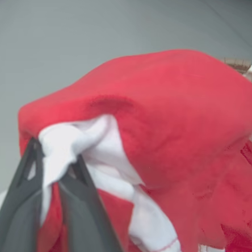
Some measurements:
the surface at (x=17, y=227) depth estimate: 6 centimetres
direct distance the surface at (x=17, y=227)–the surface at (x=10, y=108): 46 centimetres
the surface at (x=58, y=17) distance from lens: 54 centimetres
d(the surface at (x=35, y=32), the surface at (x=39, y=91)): 13 centimetres
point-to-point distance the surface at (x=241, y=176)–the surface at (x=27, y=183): 28 centimetres
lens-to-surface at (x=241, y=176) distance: 31 centimetres
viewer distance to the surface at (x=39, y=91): 48 centimetres
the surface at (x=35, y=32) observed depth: 53 centimetres
